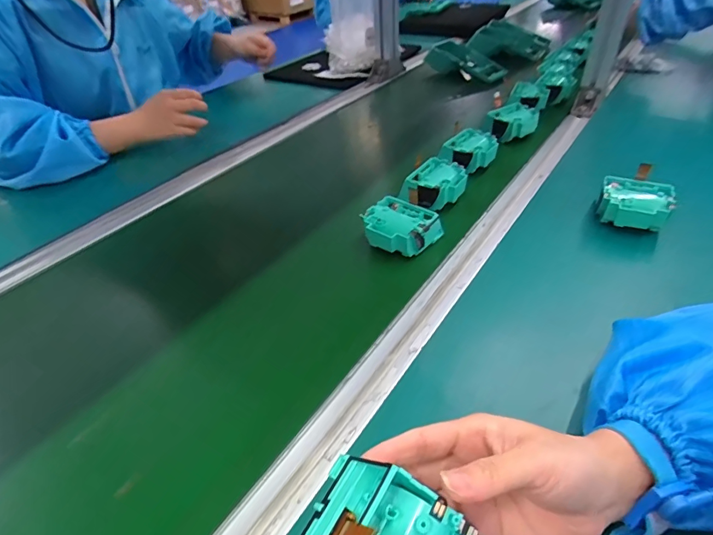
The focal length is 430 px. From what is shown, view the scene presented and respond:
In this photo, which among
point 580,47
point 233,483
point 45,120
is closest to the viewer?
point 45,120

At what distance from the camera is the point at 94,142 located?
72.4 centimetres

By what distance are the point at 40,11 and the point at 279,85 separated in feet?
1.54

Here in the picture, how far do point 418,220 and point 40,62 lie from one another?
26.57 inches

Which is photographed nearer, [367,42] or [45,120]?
[45,120]

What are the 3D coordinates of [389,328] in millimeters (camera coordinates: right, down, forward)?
(33, 60, 419)

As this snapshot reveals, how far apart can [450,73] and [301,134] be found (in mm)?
437

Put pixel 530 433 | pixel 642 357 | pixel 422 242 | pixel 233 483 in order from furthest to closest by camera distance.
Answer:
pixel 233 483, pixel 422 242, pixel 642 357, pixel 530 433

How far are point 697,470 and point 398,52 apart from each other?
40.60 inches

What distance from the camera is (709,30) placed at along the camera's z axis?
0.94 metres

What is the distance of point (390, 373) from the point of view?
372mm

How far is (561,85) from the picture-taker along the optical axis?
32.11 inches

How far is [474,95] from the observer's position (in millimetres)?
939

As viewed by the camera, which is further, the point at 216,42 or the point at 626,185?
the point at 216,42

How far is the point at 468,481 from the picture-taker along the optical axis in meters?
0.20

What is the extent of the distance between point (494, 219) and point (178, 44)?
0.85m

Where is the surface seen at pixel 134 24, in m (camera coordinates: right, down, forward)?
(-0.430, -0.471, 0.868)

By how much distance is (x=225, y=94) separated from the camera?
3.430ft

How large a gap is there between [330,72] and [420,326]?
0.81m

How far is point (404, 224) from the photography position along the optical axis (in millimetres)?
486

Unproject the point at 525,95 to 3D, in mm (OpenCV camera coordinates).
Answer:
(313, -317, 793)

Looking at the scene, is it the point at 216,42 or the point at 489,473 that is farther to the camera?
the point at 216,42

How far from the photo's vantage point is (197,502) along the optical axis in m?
0.91
